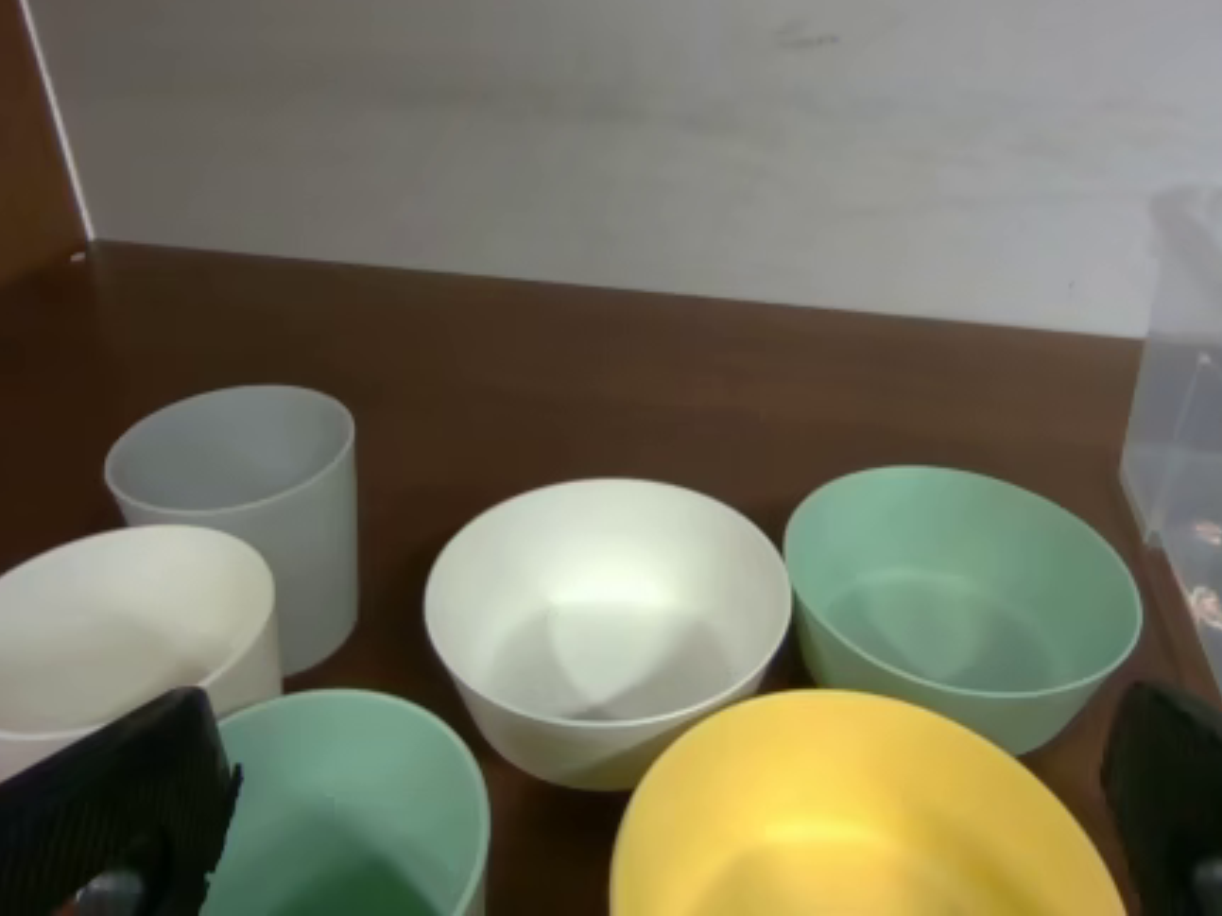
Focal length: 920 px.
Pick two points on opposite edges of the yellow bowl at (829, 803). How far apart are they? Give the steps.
Physical span: about 11.0 cm
Edges: (630, 802), (1058, 802)
Span in the image = 1058 - 630 = 428 px
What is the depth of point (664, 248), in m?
0.624
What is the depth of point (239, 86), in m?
0.617
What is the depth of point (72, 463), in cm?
43.4
